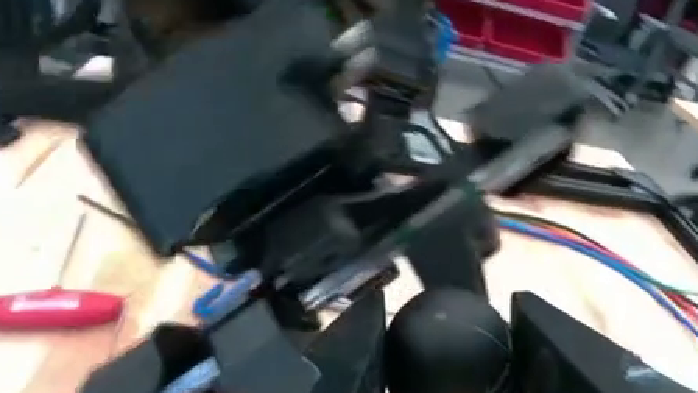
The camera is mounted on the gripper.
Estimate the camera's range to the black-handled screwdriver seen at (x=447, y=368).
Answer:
Its depth is about 8.8 cm.
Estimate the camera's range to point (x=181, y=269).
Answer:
Its depth is about 38.2 cm.
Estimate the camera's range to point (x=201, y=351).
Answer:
Its depth is about 16.1 cm.
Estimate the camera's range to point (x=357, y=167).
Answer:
Its depth is about 14.8 cm.
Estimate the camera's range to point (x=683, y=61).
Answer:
Its depth is about 323.1 cm.
